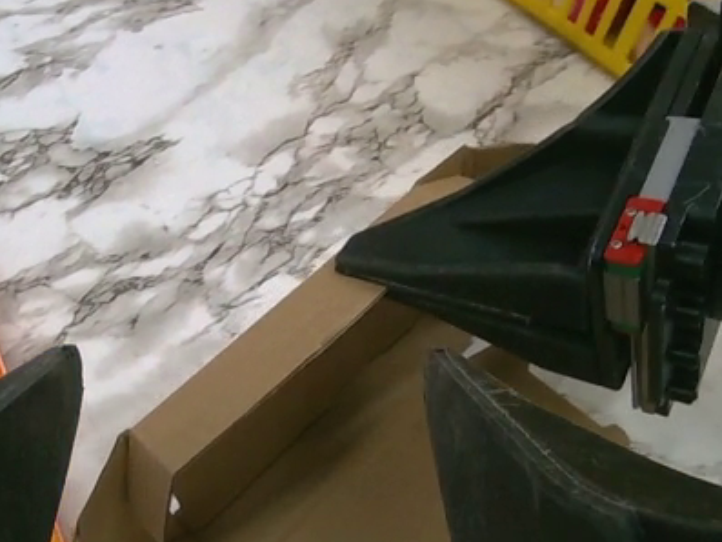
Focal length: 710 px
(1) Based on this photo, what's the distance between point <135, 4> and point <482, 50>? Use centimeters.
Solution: Roughly 22.1 centimeters in a straight line.
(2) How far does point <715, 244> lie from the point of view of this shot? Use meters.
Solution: Roughly 0.172 meters.
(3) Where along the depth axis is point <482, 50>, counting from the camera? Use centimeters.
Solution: Point <482, 50> sits about 45.6 centimeters away.
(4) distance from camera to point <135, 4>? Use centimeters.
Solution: About 43.8 centimeters from the camera.
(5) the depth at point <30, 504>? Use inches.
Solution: Depth: 4.5 inches.
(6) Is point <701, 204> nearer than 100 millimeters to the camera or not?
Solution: nope
